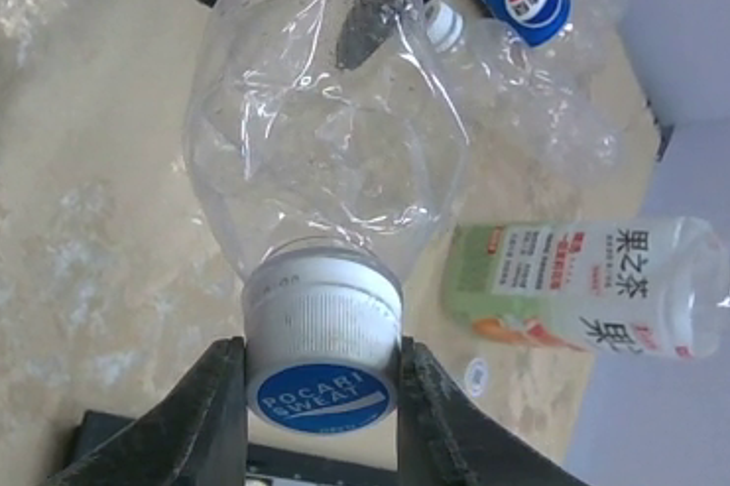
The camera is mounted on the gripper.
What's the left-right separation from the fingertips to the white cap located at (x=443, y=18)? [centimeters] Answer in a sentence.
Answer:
Seen from the wrist camera, the white cap located at (x=443, y=18) is offset from the fingertips by 7.5 cm right.
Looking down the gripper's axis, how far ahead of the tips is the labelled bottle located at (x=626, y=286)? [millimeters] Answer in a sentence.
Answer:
Moving straight along its axis, the tool tip reaches the level of the labelled bottle located at (x=626, y=286) after 211 mm.
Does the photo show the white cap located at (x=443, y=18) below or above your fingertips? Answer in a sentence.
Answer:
The white cap located at (x=443, y=18) appears above the fingertips in the photo.
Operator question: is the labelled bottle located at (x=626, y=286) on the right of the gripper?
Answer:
Yes.
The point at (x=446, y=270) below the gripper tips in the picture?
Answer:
No.
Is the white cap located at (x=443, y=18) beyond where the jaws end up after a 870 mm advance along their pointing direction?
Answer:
No.
